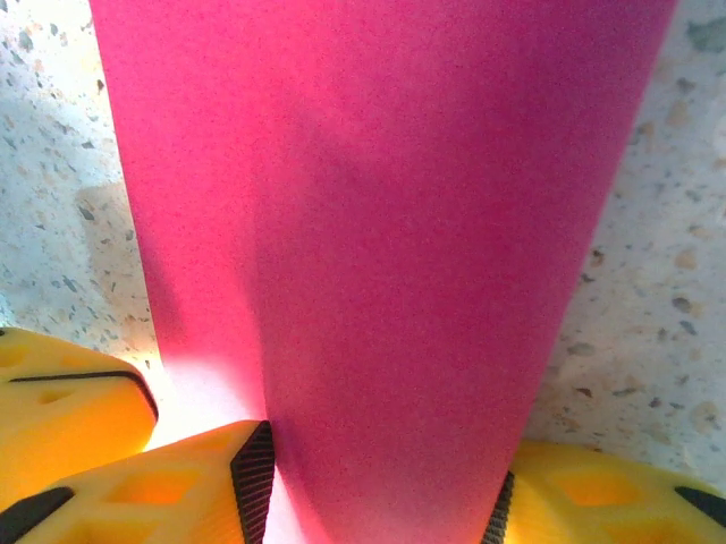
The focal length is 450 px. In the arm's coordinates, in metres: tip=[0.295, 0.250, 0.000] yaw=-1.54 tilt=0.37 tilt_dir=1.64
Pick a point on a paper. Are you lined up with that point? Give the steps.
Paper: at (386, 227)
Spot straight below the gripper: (371, 441)
Offset right in the image ≈ 0.004 m
Offset up in the image ≈ 0.050 m
Image right, in the arm's axes = (cos(yaw), sin(yaw)) = (cos(-1.54), sin(-1.54)) = (0.031, -1.000)
Image up, in the arm's axes = (-sin(yaw), cos(yaw)) = (1.000, 0.031)
Move = offset right * image right + offset up * image up = 0.004 * (0.031, -1.000) + 0.050 * (1.000, 0.031) = (0.050, -0.002) m
Goal = tip + move = (0.295, 0.250) + (0.050, -0.002) = (0.345, 0.248) m
Length of the move = sqrt(0.050^2 + (-0.002)^2) = 0.050 m
Lined up (within 0.02 m)? 0.050 >= 0.02, so no
